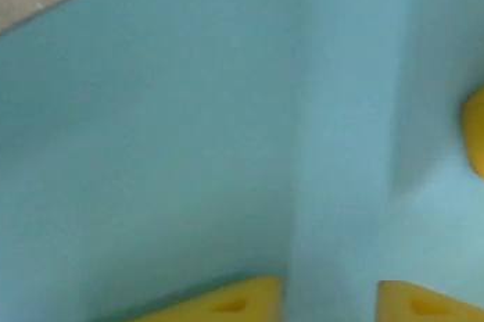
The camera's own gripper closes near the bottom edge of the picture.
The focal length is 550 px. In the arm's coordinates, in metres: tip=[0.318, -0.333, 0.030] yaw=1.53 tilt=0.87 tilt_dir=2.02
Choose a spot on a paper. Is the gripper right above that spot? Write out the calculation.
Paper: at (233, 110)
Going straight down, the gripper lands at: (303, 295)
Offset right in the image ≈ -0.013 m
Offset up in the image ≈ 0.034 m
Image right, in the arm's axes = (cos(yaw), sin(yaw)) = (cos(1.53), sin(1.53)) = (0.041, 0.999)
Image up, in the arm's axes = (-sin(yaw), cos(yaw)) = (-0.999, 0.041)
Move = offset right × image right + offset up × image up = -0.013 × (0.041, 0.999) + 0.034 × (-0.999, 0.041) = (-0.034, -0.012) m
Goal = tip + move = (0.318, -0.333) + (-0.034, -0.012) = (0.284, -0.345) m
Distance to move = √((-0.034)² + (-0.012)²) = 0.036 m
Lined up (within 0.02 m)? 0.036 ≥ 0.02, so no
